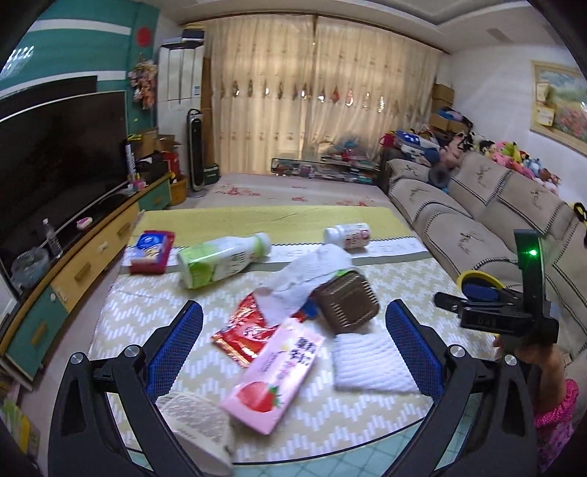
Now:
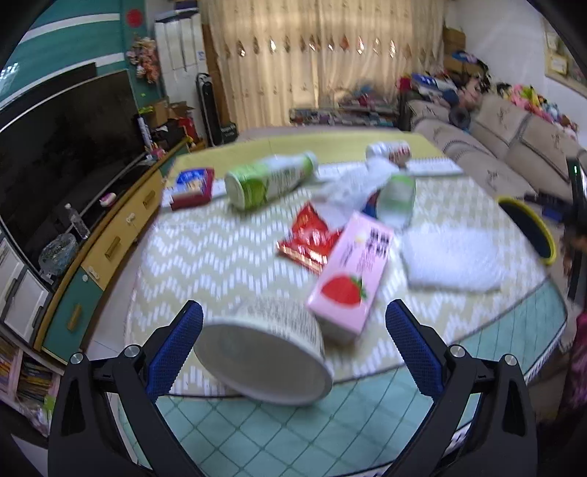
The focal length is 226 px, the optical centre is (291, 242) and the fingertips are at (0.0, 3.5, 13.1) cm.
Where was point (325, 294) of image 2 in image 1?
[240, 399]
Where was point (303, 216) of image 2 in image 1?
[243, 307]
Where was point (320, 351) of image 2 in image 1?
[224, 449]
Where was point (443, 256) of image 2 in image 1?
[373, 361]
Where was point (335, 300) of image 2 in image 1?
[247, 406]
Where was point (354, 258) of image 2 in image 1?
[275, 366]
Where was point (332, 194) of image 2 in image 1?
[276, 286]
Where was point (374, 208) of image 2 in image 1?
[317, 302]
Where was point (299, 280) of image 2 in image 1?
[229, 372]
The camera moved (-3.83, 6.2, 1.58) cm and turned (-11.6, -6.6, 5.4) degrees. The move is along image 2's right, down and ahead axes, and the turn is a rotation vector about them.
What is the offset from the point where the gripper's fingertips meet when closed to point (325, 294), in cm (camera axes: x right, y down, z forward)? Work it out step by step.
Same point in image 1: (240, 399)
Lens distortion: too large to triangulate
Estimated depth ≈ 16.5 cm
Right of the camera ≈ 2.6 cm
Down from the camera ≈ 3.9 cm
From the fingertips = (right, down, depth) − fingertips = (2.6, 3.9, 16.5) − (0.0, 3.5, 13.1) = (2.6, 0.4, 3.4) cm
Between the fingers? no
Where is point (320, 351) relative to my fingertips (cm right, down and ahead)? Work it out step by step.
Same point in image 1: (224, 449)
Lens distortion: too large to triangulate
Estimated depth ≈ 11.1 cm
Right of the camera ≈ 1.6 cm
Down from the camera ≈ 5.9 cm
From the fingertips = (right, down, depth) − fingertips = (1.6, 5.9, 11.1) − (0.0, 3.5, 13.1) = (1.6, 2.4, -2.0) cm
Between the fingers? no
